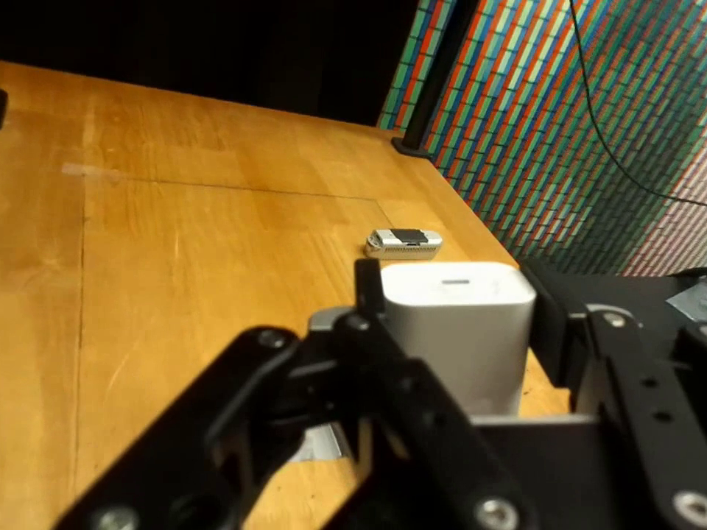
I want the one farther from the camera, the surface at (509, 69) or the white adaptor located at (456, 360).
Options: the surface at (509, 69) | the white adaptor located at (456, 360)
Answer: the surface at (509, 69)
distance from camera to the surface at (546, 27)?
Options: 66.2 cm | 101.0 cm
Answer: 101.0 cm
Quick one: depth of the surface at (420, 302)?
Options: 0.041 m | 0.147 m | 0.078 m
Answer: 0.147 m
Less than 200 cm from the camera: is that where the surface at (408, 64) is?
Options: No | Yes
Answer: Yes
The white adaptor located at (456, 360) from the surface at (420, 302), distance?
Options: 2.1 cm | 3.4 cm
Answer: 2.1 cm
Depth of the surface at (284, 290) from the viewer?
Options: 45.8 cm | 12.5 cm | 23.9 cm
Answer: 45.8 cm
